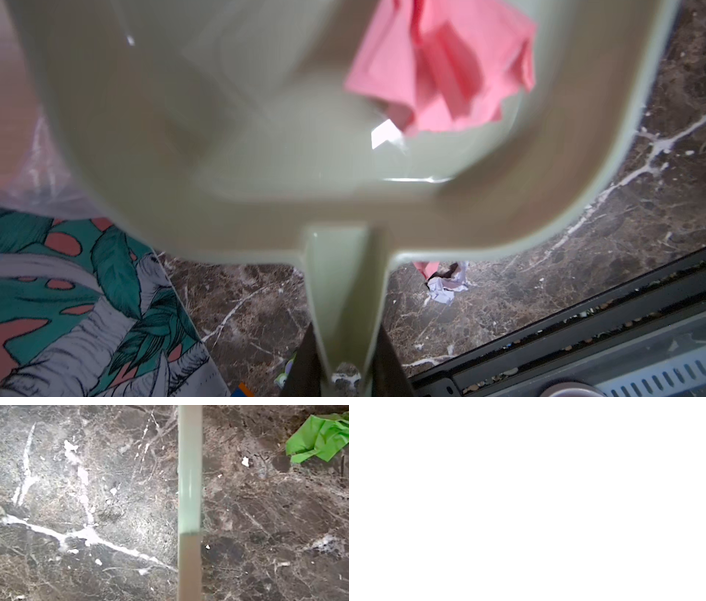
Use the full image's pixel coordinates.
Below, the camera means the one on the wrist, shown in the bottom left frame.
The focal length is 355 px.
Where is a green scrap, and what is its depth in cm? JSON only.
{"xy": [330, 434], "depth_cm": 27.1}
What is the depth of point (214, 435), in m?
0.289
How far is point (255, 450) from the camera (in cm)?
29.1
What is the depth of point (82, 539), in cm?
32.1
